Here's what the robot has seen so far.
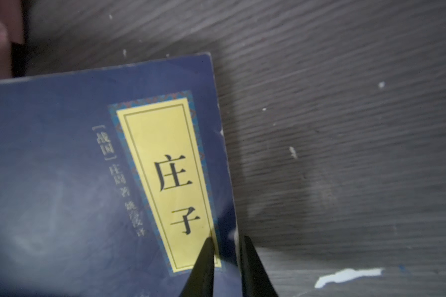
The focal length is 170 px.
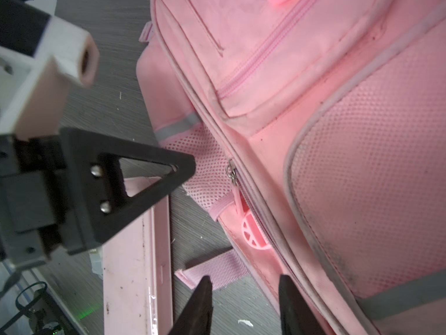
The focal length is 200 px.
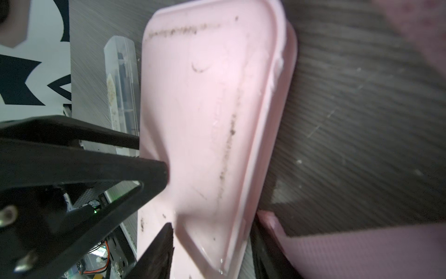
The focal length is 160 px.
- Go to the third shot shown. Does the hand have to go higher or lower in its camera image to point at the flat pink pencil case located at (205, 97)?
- Camera frame says up.
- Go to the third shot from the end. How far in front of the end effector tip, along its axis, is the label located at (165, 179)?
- Approx. 5 mm.
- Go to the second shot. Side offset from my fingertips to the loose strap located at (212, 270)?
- Best guess: 33 mm to the left.
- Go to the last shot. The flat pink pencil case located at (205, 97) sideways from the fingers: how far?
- That's 3 mm to the left.
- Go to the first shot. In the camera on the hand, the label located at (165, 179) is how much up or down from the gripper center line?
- I'd say 39 mm up.
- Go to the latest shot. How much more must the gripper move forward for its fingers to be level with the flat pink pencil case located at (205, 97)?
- Around 7 mm to go.
